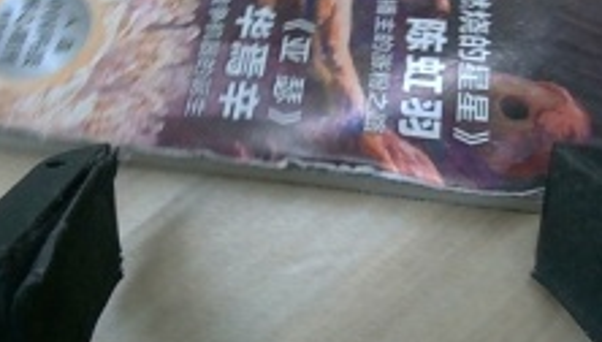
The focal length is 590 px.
Let me know the depth of the surface at 557,196. Answer in cm. Roughly is fine. Reply in plain English.
It's roughly 9 centimeters from the lens.
Looking at this photo, what's the depth of the surface at 489,36 (cm)? Roughly is fine. Reply in plain English.
The camera is 10 centimeters from the surface at 489,36.
Does the surface at 93,302 fall at a range of less than 20 centimeters from the camera? (Y/N)
Y
What's the z-distance of the surface at 405,36 from the camera (cm)? Roughly is fine. Reply in plain English.
10 centimeters from the camera.
The surface at 397,191 is how far from the camera (cm)? Roughly is fine. Reply in plain English.
11 centimeters.
